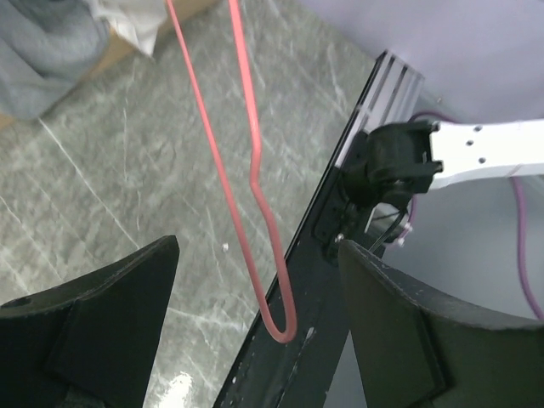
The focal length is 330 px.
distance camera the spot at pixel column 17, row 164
13.7 inches
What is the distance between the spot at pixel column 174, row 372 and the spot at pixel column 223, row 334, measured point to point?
2.5 inches
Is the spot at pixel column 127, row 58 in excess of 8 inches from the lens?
yep
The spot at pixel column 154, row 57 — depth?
17.2 inches
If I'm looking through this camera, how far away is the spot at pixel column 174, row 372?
13.9 inches
